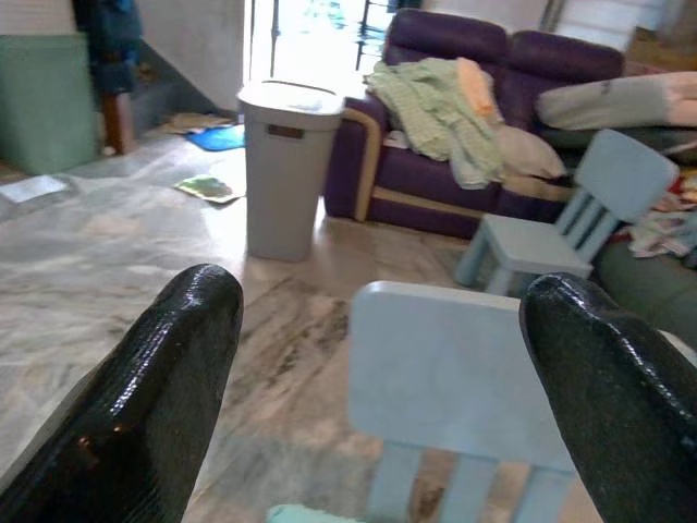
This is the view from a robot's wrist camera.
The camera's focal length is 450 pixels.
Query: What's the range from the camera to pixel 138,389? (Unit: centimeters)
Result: Around 6.1cm.
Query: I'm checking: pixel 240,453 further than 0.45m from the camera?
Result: Yes.
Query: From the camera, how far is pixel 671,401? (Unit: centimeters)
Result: Around 6.0cm.
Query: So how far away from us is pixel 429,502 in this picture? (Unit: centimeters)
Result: Around 93.0cm.
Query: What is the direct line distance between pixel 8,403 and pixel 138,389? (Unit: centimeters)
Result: Around 118.2cm.
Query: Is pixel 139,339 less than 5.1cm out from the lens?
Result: No.
